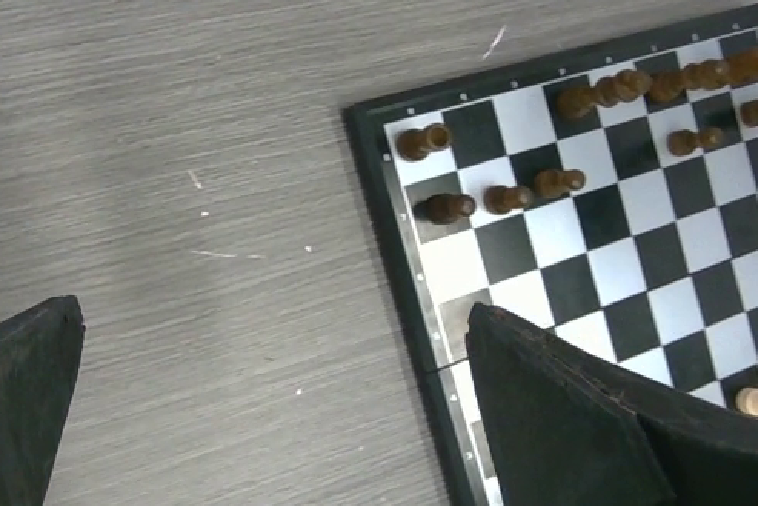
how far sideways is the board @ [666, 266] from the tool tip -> 22.2 centimeters right to line up with the board @ [666, 266].
